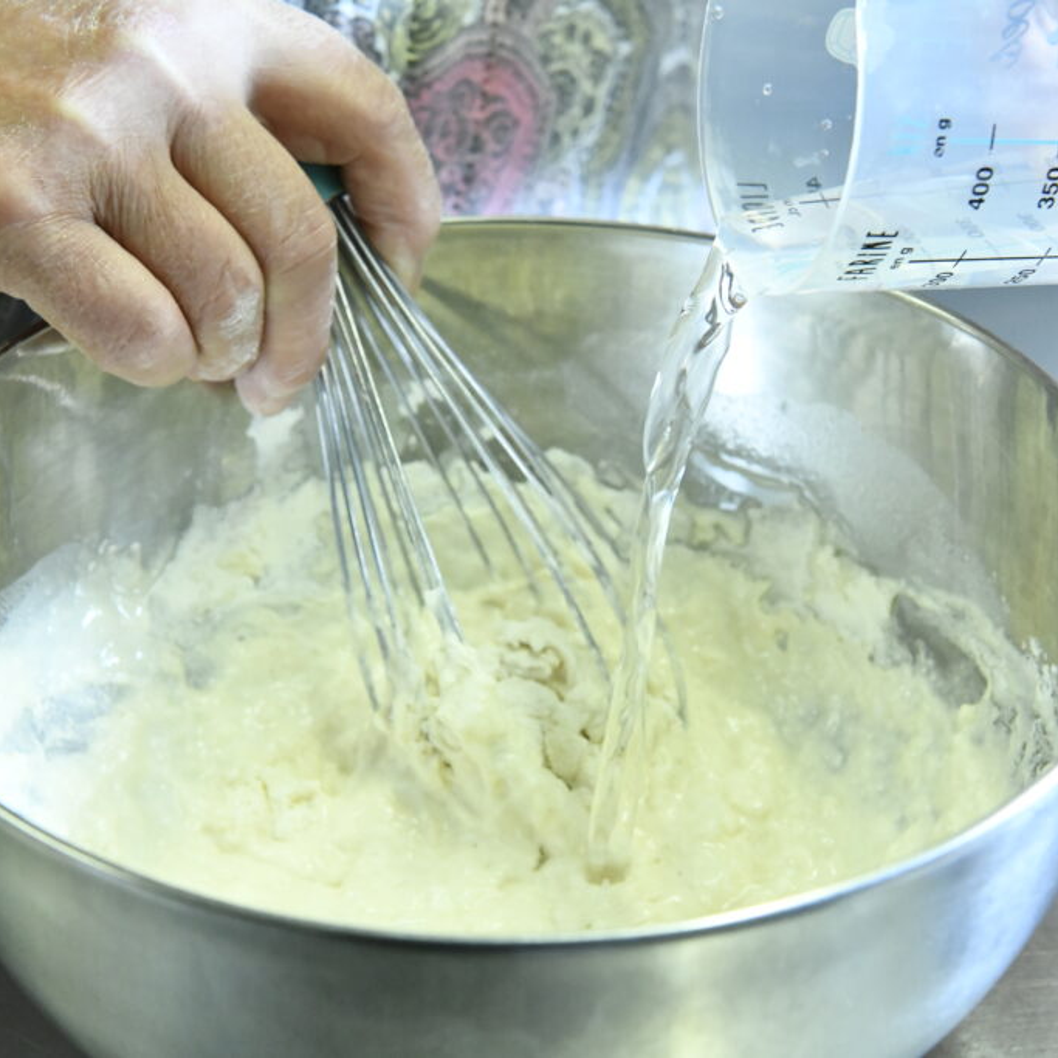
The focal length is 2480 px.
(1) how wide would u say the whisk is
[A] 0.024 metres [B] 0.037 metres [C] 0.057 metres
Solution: C
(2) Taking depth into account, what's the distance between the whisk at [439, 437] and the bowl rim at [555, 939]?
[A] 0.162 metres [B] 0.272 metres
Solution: B
